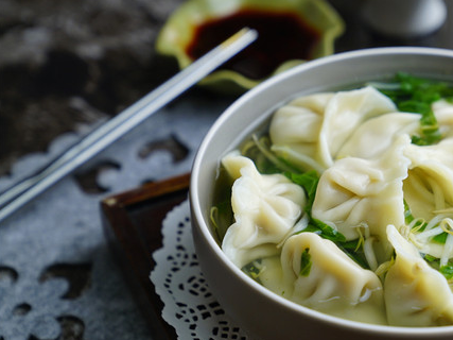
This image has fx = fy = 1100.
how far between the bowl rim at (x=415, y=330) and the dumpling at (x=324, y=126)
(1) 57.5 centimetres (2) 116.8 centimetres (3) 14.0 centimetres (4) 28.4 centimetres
3
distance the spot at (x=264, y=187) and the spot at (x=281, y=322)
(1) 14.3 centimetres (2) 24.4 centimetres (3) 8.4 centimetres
3
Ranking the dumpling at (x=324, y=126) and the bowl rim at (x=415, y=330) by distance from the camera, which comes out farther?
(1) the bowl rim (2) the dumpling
2
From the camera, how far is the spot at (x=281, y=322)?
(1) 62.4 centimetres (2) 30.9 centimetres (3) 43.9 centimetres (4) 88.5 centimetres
3
